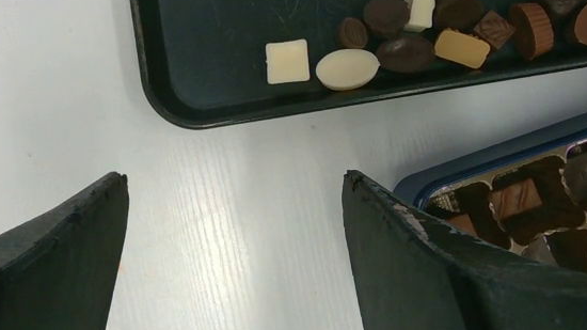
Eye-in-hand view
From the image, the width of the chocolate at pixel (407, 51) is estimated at 24 mm.
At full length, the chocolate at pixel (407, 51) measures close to 36 mm.
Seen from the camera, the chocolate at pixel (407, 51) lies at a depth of 294 mm.
